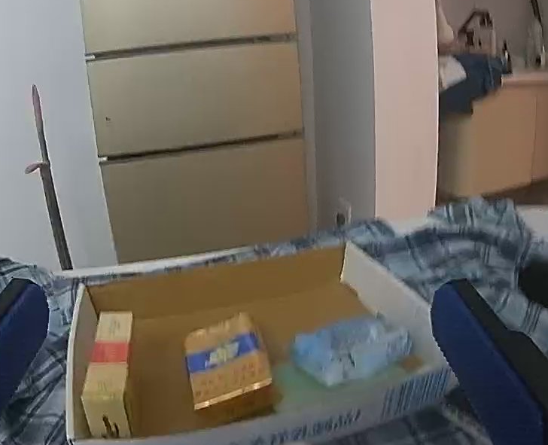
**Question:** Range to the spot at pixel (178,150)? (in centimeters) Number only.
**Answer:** 107.7

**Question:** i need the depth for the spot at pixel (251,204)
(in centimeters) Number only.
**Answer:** 117.6

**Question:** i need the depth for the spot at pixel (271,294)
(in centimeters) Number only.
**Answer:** 40.9

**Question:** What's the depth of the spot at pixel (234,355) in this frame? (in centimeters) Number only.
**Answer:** 29.3

